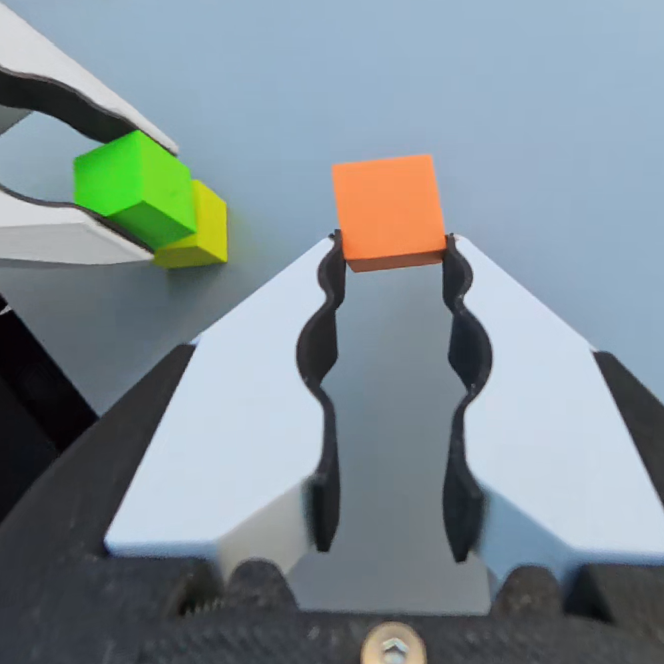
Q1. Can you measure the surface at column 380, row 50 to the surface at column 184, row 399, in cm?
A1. approximately 18.6 cm

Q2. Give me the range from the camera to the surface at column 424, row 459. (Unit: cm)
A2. approximately 19.3 cm

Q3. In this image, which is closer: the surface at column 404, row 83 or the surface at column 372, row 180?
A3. the surface at column 372, row 180

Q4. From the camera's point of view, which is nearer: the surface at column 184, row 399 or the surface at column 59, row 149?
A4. the surface at column 184, row 399

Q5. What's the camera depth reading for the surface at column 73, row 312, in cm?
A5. approximately 23.3 cm

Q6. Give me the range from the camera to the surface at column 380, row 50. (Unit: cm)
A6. approximately 21.4 cm

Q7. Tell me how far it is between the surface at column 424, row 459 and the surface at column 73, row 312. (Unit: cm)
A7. approximately 15.2 cm

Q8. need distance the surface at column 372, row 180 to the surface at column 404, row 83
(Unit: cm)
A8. approximately 10.3 cm

